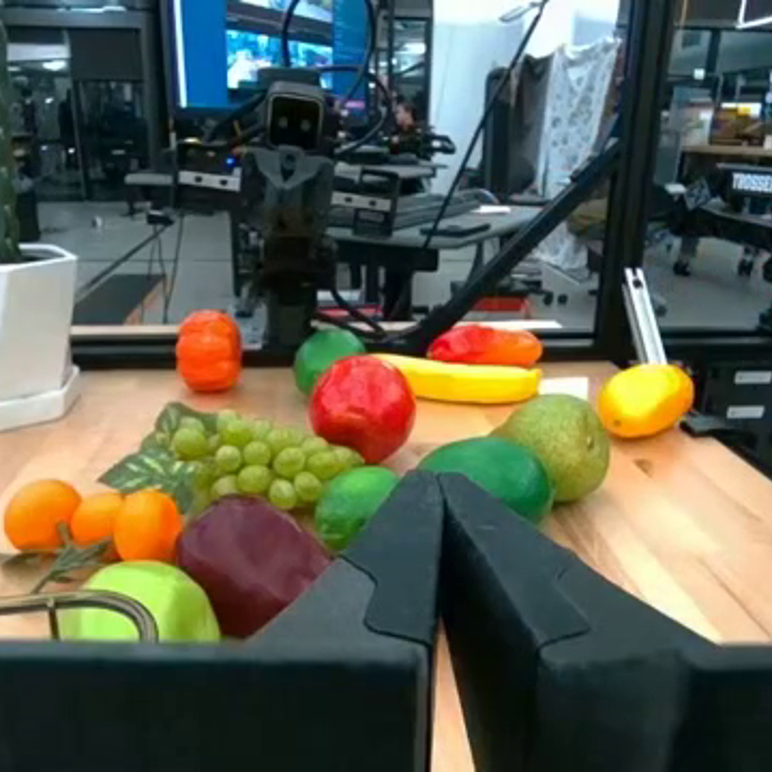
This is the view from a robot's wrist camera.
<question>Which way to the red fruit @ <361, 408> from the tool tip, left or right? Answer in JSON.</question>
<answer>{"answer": "left"}</answer>
